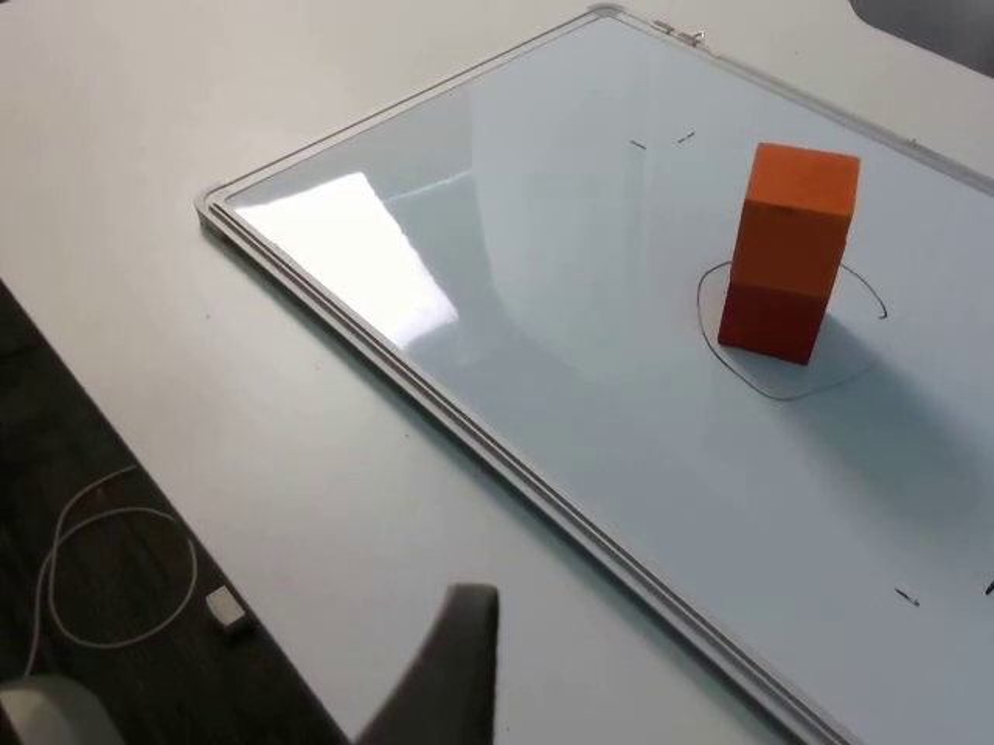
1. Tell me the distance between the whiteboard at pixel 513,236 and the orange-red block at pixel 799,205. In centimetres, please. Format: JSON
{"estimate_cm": 20.1}
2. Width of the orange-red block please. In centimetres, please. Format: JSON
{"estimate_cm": 4.8}
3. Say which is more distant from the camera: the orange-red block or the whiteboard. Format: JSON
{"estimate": "whiteboard"}
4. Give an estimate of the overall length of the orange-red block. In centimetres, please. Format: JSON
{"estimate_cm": 10.8}
